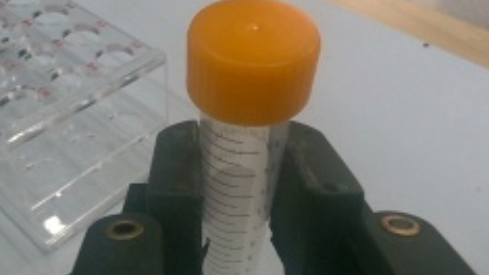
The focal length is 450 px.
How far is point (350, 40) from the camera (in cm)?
34.2
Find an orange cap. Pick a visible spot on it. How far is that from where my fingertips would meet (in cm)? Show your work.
Where the fingertips would meet: pixel (239, 190), depth ~ 11.2 cm
Orange cap: pixel (254, 38), depth ~ 6.0 cm
Ahead = object depth - fingertip depth = 6.0 - 11.2 = -5.2 cm
Right of the fingertips ~ -0.2 cm
Down from the fingertips ~ -2.3 cm
Total distance = sqrt(ahead**2 + right**2 + down**2) = sqrt((-5.2)**2 + (-0.2)**2 + (-2.3)**2) = 5.7 cm
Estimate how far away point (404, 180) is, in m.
0.248
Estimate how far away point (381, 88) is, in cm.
30.3
